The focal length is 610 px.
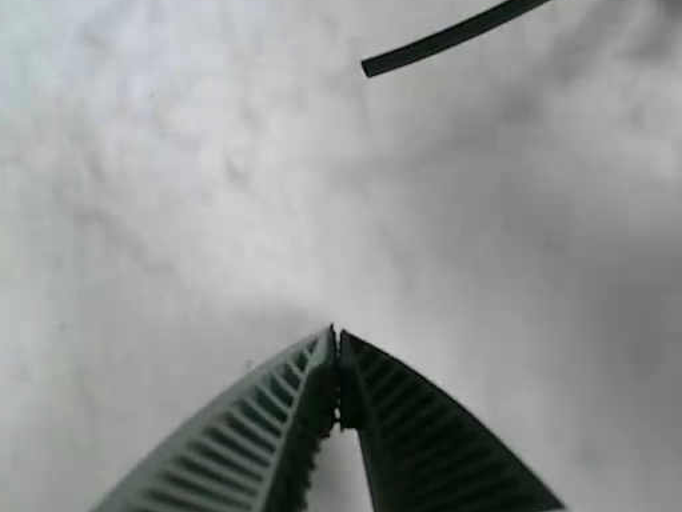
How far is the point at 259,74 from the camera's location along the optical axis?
134 millimetres

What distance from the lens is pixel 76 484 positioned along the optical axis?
0.141m

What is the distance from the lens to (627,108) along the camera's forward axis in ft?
0.390

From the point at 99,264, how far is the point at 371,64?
7.6 centimetres

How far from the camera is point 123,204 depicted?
14.0cm

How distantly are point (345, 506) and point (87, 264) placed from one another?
78 mm

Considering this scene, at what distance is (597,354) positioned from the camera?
119mm

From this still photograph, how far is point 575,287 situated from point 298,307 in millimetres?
57

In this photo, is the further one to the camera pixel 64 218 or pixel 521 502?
pixel 64 218

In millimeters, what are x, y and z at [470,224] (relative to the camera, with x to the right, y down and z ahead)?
(27, -6, 124)

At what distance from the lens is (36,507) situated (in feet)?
0.468

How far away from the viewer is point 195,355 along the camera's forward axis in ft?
0.445

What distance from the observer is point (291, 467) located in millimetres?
96

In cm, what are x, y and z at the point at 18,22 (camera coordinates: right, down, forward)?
(-7.8, -5.6, 14.7)

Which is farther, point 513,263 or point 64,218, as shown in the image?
point 64,218

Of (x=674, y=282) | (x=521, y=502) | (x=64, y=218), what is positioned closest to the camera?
(x=521, y=502)

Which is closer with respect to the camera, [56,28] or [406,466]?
[406,466]

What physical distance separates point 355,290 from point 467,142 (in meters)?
0.039

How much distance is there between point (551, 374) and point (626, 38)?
6.9cm

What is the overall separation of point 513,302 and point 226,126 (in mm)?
73

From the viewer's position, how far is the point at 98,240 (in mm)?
141

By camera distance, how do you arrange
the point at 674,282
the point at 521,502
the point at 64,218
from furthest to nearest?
the point at 64,218, the point at 674,282, the point at 521,502

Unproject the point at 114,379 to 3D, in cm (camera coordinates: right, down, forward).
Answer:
(-5.1, 2.7, 13.9)
